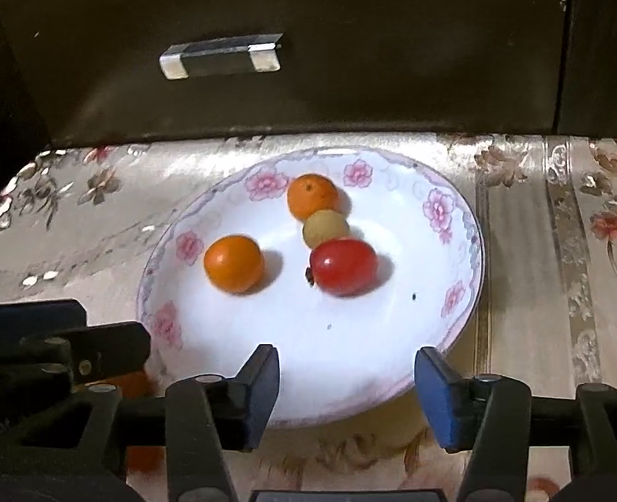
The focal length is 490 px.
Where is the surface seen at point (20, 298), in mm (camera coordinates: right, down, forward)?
(-216, 36, 319)

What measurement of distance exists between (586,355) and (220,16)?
0.300 metres

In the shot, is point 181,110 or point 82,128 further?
point 82,128

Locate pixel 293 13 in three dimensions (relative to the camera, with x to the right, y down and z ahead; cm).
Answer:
(-1.2, -15.1, 28.6)

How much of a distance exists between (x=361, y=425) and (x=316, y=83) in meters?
0.222

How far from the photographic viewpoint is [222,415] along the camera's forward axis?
0.313ft

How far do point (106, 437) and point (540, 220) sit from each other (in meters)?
0.263

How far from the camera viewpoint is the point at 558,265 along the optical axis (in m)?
0.242

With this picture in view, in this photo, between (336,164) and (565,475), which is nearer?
(565,475)

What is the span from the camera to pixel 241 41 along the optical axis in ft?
0.994

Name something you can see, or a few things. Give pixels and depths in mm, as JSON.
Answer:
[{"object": "flowered white ceramic plate", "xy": [454, 300], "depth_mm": 216}, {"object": "small tan-brown round fruit", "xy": [326, 229], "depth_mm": 266}, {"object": "glossy red tomato-like fruit", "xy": [344, 265], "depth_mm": 241}]

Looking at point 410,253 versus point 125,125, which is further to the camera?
point 125,125

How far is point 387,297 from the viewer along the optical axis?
24.8 centimetres

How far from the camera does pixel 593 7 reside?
22.4cm

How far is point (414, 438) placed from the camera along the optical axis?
202 millimetres

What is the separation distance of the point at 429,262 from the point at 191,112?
0.225 meters

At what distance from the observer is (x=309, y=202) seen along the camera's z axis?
28.3 cm

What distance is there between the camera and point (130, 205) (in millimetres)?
361
